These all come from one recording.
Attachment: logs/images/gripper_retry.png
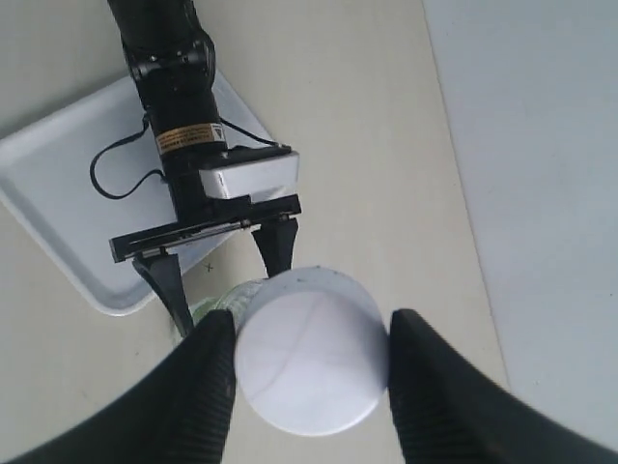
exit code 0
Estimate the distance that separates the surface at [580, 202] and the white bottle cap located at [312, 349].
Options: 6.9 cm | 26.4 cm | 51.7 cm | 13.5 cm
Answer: 51.7 cm
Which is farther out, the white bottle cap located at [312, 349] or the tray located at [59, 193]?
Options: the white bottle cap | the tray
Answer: the tray
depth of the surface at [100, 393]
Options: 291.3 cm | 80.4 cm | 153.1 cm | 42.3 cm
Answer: 42.3 cm
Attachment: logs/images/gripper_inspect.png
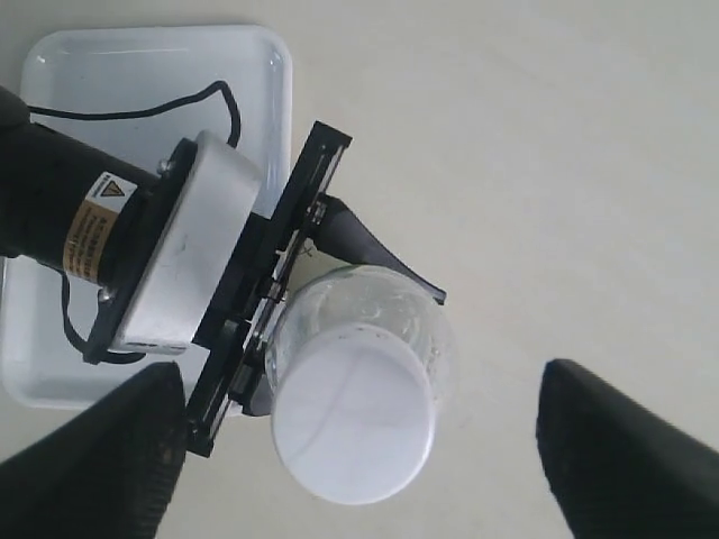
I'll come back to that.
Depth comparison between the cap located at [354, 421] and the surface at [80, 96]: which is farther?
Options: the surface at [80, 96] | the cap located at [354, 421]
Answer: the surface at [80, 96]
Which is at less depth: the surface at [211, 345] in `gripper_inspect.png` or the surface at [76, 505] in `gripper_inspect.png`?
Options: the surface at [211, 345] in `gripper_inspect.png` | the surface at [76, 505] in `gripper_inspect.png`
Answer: the surface at [76, 505] in `gripper_inspect.png`
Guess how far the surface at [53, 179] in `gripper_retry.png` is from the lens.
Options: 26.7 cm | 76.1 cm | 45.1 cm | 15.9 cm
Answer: 45.1 cm
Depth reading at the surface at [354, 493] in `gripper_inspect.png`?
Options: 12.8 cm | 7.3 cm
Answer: 12.8 cm
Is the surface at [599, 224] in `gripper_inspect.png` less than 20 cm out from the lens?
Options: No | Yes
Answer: No
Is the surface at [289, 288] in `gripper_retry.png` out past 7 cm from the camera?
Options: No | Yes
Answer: Yes
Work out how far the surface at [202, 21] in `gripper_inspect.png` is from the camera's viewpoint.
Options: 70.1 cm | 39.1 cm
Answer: 39.1 cm
